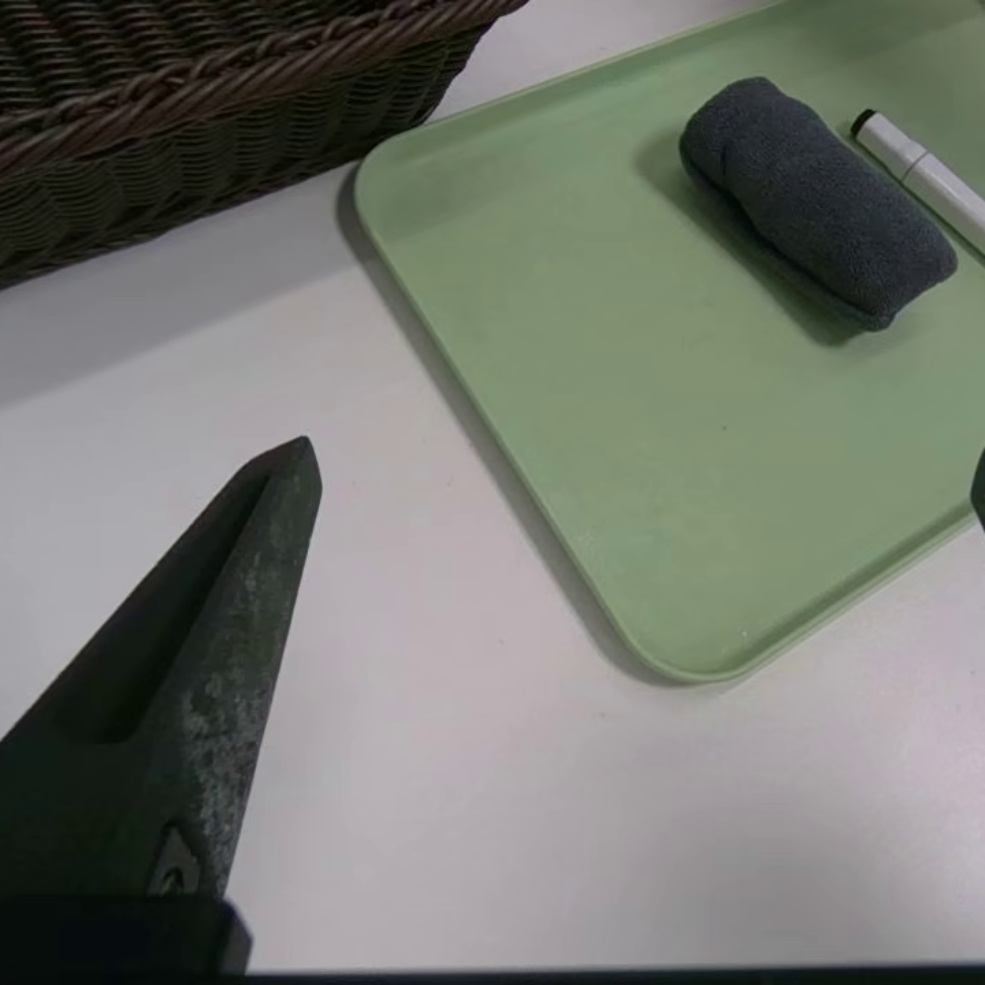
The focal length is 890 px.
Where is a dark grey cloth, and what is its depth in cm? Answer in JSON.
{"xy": [836, 220], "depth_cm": 36.0}
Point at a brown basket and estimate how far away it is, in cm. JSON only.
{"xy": [167, 104], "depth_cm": 27.0}
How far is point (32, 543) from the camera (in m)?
0.31
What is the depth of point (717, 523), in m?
0.35
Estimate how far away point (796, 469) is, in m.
0.36
